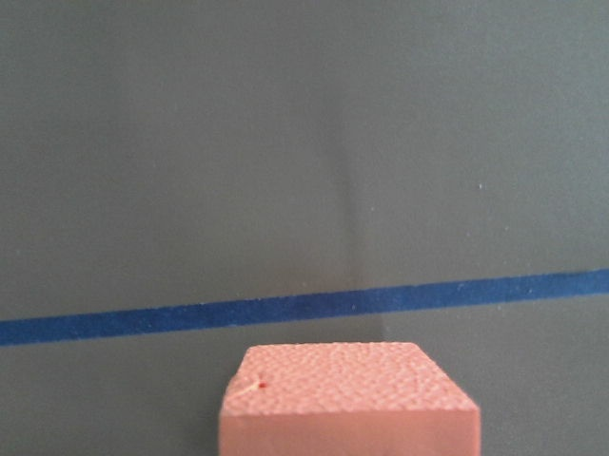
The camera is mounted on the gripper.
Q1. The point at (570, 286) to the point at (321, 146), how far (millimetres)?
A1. approximately 112 mm

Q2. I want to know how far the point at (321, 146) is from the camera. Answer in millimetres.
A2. approximately 174 mm

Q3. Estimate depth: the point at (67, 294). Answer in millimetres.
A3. approximately 172 mm

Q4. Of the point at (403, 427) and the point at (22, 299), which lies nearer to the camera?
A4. the point at (403, 427)

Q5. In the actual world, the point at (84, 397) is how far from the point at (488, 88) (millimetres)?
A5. approximately 199 mm

